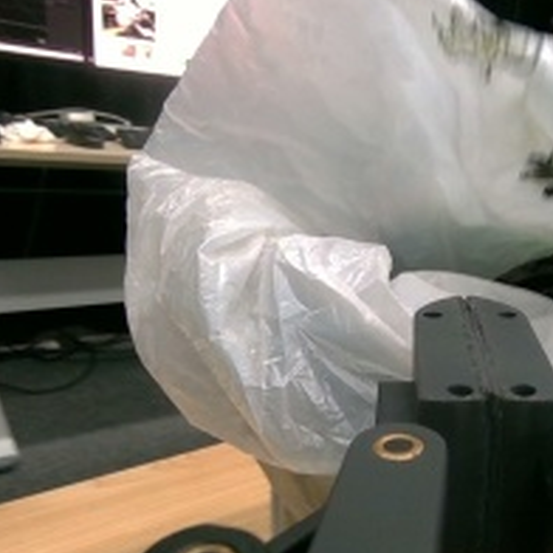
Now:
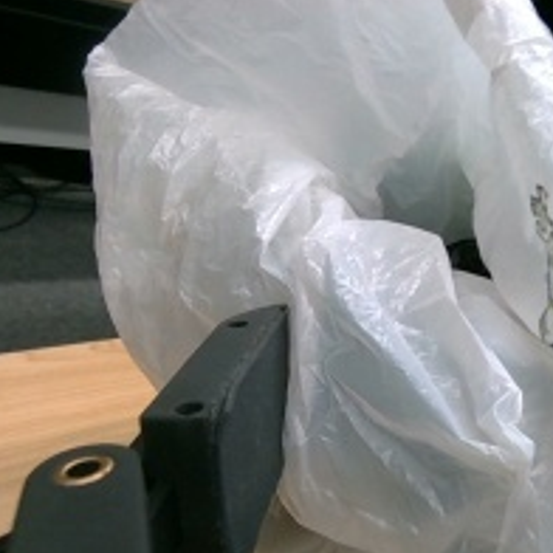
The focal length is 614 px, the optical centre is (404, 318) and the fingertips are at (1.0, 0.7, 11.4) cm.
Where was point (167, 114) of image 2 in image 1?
[174, 183]
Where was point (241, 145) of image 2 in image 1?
[225, 198]
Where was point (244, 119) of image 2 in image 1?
[236, 184]
